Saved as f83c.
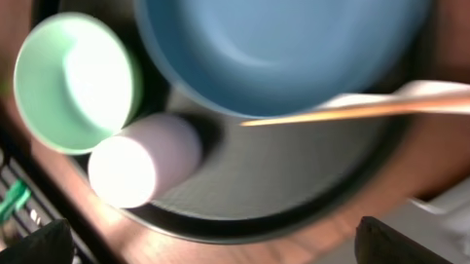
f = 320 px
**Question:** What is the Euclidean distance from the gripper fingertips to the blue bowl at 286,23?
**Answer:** 0.223 m

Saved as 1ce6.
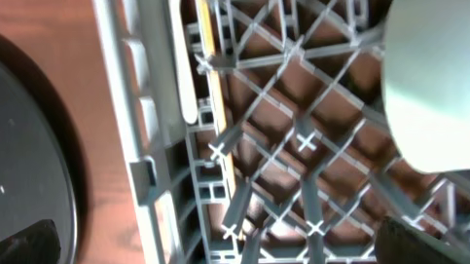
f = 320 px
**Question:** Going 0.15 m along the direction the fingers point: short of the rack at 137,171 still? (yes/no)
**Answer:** no

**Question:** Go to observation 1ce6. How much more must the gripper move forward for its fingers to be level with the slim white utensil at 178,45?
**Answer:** 0.191 m

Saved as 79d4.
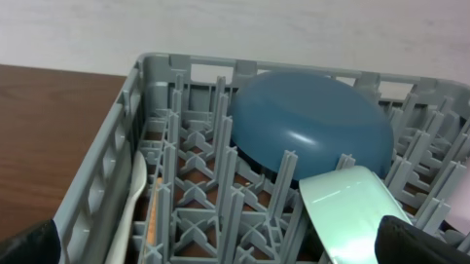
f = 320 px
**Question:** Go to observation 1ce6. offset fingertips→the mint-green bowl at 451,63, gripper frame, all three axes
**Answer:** right 0.109 m; up 0.038 m; forward 0.074 m

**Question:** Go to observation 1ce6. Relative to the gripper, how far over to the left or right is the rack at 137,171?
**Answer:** left 0.050 m

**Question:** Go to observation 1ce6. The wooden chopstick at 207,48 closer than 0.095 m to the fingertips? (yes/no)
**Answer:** no

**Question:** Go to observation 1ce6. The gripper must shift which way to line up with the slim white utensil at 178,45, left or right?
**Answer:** left

